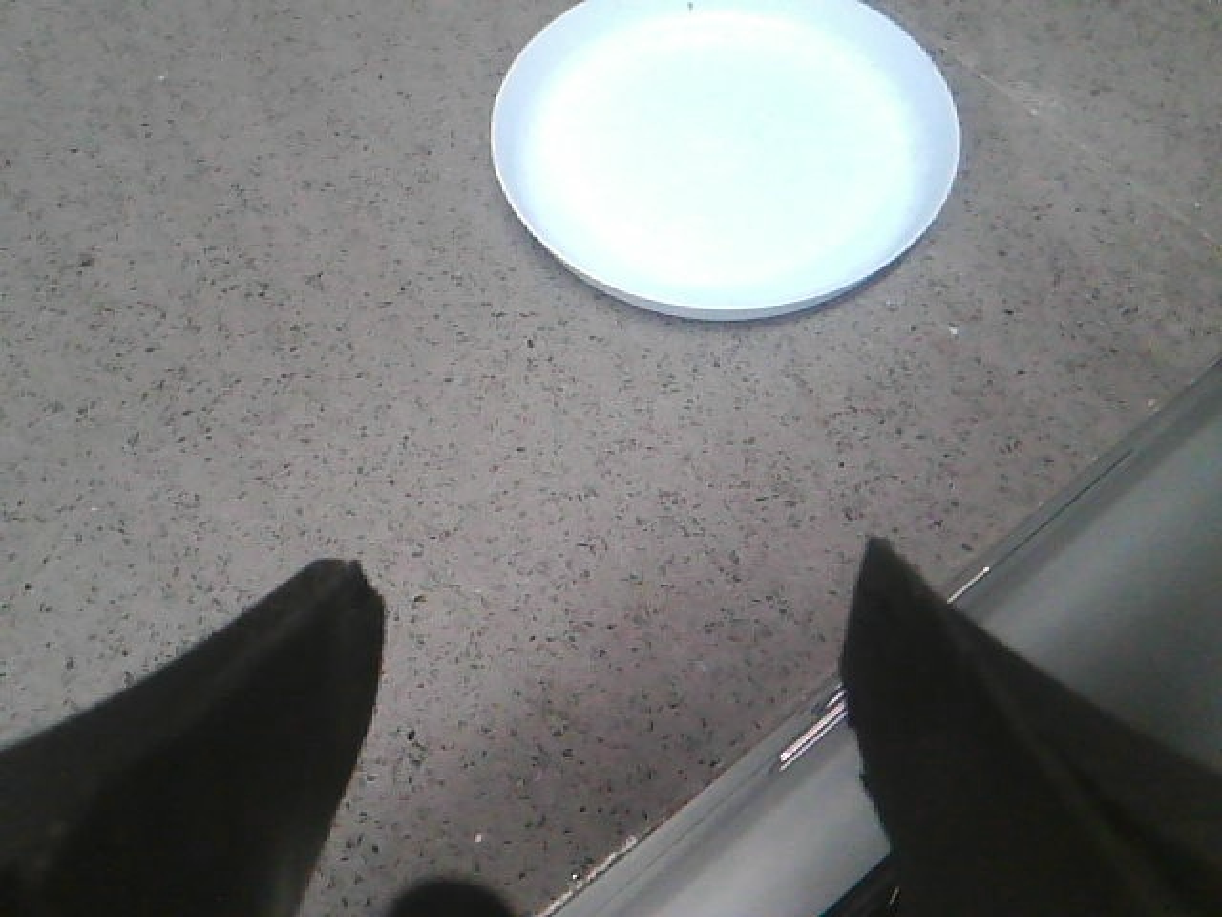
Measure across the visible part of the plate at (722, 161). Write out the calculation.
Real size ≈ 17.9 cm
Edge pixels: (493, 160), (957, 160)
Apparent size = 957 - 493 = 464 px
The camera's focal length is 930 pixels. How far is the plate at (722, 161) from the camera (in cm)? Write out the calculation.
Depth = focal length × real size / apparent size = 930 × 17.9 / 464 = 35.9 cm
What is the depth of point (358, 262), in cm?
37.0
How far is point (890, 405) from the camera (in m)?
0.330
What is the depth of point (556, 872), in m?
0.262
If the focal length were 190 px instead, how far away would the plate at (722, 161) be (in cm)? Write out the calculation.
Depth = focal length × real size / apparent size = 190 × 17.9 / 464 = 7.3 cm
